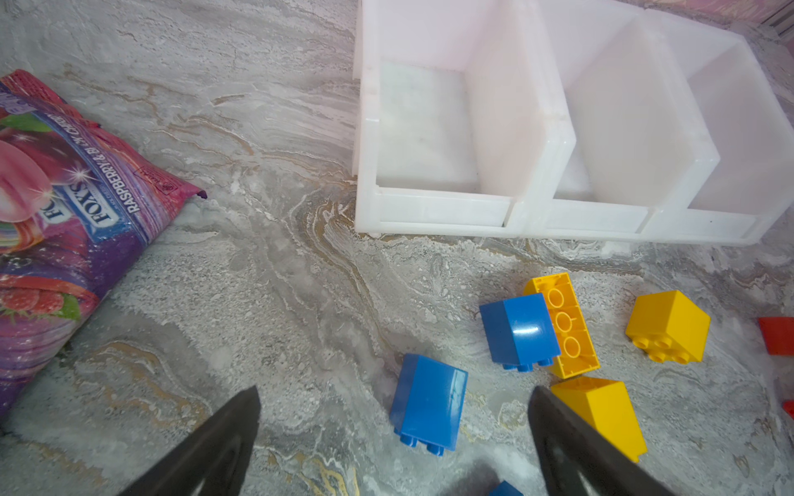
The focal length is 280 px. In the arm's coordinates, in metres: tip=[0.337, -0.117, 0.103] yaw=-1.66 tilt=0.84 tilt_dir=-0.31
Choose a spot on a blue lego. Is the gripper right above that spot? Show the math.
Blue lego: pixel (431, 385)
Spot straight below the gripper: (361, 377)
Offset right in the picture ~ 0.035 m
Offset up in the picture ~ -0.002 m
Picture right, in the arm's axes = (cos(yaw), sin(yaw)) = (cos(-1.66), sin(-1.66)) = (-0.089, -0.996)
Picture up, in the arm's axes = (-sin(yaw), cos(yaw)) = (0.996, -0.089)
Move = offset right * picture right + offset up * picture up = 0.035 * (-0.089, -0.996) + (-0.002) * (0.996, -0.089) = (-0.005, -0.035) m
New position = tip + move = (0.337, -0.117) + (-0.005, -0.035) = (0.332, -0.152) m
Length of the move = sqrt((-0.005)**2 + (-0.035)**2) = 0.035 m
Lined up (within 0.02 m)? 0.035 >= 0.02, so no
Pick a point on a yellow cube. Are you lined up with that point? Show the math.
Yellow cube: pixel (668, 324)
Spot straight below the gripper: (361, 377)
Offset right in the picture ~ 0.222 m
Offset up in the picture ~ 0.031 m
Picture right, in the arm's axes = (cos(yaw), sin(yaw)) = (cos(-1.66), sin(-1.66)) = (-0.089, -0.996)
Picture up, in the arm's axes = (-sin(yaw), cos(yaw)) = (0.996, -0.089)
Move = offset right * picture right + offset up * picture up = 0.222 * (-0.089, -0.996) + 0.031 * (0.996, -0.089) = (0.011, -0.224) m
New position = tip + move = (0.337, -0.117) + (0.011, -0.224) = (0.348, -0.341) m
Length of the move = sqrt(0.011**2 + (-0.224)**2) = 0.224 m
Lined up (within 0.02 m)? 0.224 >= 0.02, so no
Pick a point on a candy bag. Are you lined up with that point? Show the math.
Candy bag: pixel (89, 202)
Spot straight below the gripper: (361, 377)
Offset right in the picture ~ -0.151 m
Offset up in the picture ~ 0.086 m
Picture right, in the arm's axes = (cos(yaw), sin(yaw)) = (cos(-1.66), sin(-1.66)) = (-0.089, -0.996)
Picture up, in the arm's axes = (-sin(yaw), cos(yaw)) = (0.996, -0.089)
Move = offset right * picture right + offset up * picture up = -0.151 * (-0.089, -0.996) + 0.086 * (0.996, -0.089) = (0.099, 0.143) m
New position = tip + move = (0.337, -0.117) + (0.099, 0.143) = (0.436, 0.026) m
Length of the move = sqrt(0.099**2 + 0.143**2) = 0.174 m
Lined up (within 0.02 m)? 0.174 >= 0.02, so no
